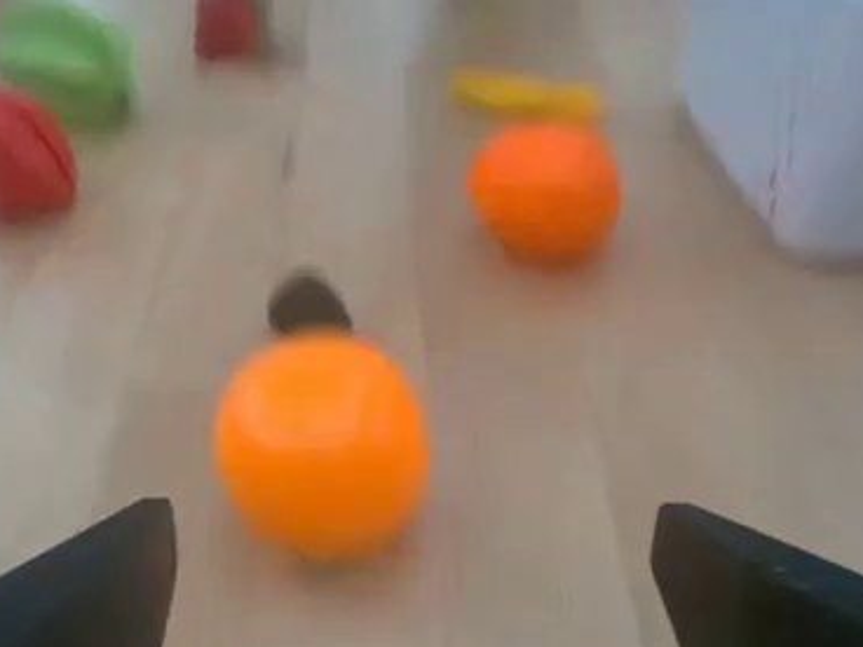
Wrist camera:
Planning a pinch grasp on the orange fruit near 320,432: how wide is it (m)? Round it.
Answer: about 0.05m
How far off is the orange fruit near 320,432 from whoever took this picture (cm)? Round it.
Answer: about 17cm
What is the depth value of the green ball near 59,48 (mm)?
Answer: about 318mm
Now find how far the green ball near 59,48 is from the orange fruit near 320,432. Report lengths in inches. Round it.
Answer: about 10in
